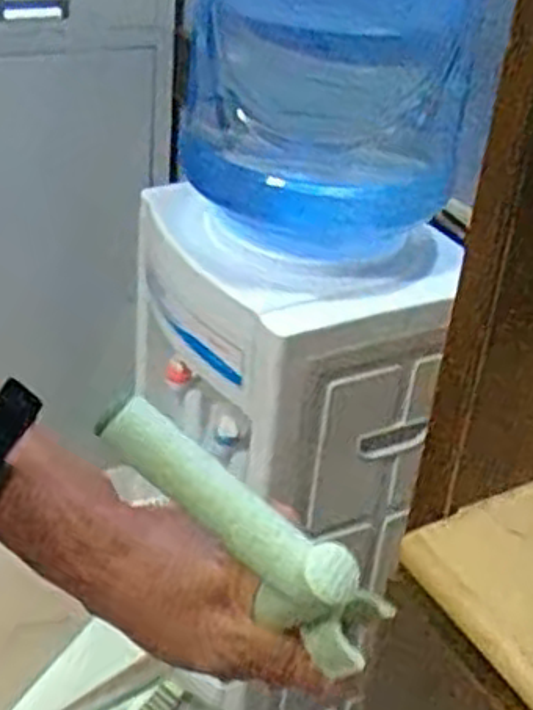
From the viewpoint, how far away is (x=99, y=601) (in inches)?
16.49

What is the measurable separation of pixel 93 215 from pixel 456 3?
89.8 centimetres

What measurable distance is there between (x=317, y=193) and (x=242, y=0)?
0.230m

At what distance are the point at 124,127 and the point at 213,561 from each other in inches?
46.24

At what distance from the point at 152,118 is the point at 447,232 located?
704mm

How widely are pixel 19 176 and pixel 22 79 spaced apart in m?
0.164

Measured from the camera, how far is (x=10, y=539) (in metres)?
0.422

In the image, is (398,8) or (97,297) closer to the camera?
(398,8)

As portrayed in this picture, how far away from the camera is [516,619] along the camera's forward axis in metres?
0.422

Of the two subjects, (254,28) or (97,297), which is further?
(97,297)

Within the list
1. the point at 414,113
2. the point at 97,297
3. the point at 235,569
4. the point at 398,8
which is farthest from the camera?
the point at 97,297

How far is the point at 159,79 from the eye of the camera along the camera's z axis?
1.474 m

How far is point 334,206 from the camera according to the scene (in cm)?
78.9

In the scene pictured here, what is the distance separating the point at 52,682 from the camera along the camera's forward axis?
0.969 metres

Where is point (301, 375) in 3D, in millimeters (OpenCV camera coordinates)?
(28, 15, 781)

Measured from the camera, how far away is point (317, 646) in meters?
0.398

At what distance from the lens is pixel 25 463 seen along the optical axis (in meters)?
0.411

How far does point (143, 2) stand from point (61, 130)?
22.8cm

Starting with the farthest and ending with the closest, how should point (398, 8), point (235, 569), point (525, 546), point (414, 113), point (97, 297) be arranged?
point (97, 297), point (414, 113), point (398, 8), point (525, 546), point (235, 569)

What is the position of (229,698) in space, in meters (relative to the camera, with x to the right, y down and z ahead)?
(-0.039, 0.355, 1.046)

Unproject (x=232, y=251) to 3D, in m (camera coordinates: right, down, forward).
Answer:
(-0.030, -0.094, 0.869)

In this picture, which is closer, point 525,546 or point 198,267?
point 525,546

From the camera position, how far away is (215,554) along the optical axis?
41.2 cm
